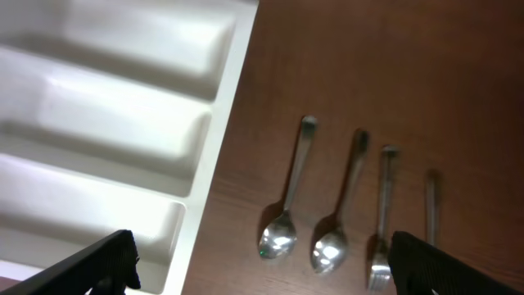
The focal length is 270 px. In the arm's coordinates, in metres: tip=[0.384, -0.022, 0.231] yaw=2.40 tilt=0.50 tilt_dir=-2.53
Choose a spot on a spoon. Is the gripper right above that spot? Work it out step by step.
Spoon: at (279, 236)
Spot straight below the gripper: (238, 185)
Gap right in the image ≈ 0.050 m
Gap up in the image ≈ -0.060 m
Image right, in the arm's axes = (cos(yaw), sin(yaw)) = (cos(2.40), sin(2.40)) = (-0.737, 0.675)
Image up, in the arm's axes = (-sin(yaw), cos(yaw)) = (-0.675, -0.737)
Move = gap right × image right + gap up × image up = 0.050 × (-0.737, 0.675) + (-0.060) × (-0.675, -0.737) = (0.004, 0.078) m
Goal = tip + move = (0.384, -0.022) + (0.004, 0.078) = (0.388, 0.056) m
Distance to move = √(0.004² + 0.078²) = 0.078 m
Lined up (within 0.02 m)? 0.078 ≥ 0.02, so no
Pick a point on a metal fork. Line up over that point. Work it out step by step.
Metal fork: at (381, 271)
Spot straight below the gripper: (238, 185)
Gap right in the image ≈ 0.181 m
Gap up in the image ≈ -0.108 m
Image right, in the arm's axes = (cos(yaw), sin(yaw)) = (cos(2.40), sin(2.40)) = (-0.737, 0.675)
Image up, in the arm's axes = (-sin(yaw), cos(yaw)) = (-0.675, -0.737)
Move = gap right × image right + gap up × image up = 0.181 × (-0.737, 0.675) + (-0.108) × (-0.675, -0.737) = (-0.060, 0.202) m
Goal = tip + move = (0.384, -0.022) + (-0.060, 0.202) = (0.324, 0.180) m
Distance to move = √((-0.060)² + 0.202²) = 0.211 m
Lined up before the move (within 0.02 m)? 0.211 ≥ 0.02, so no
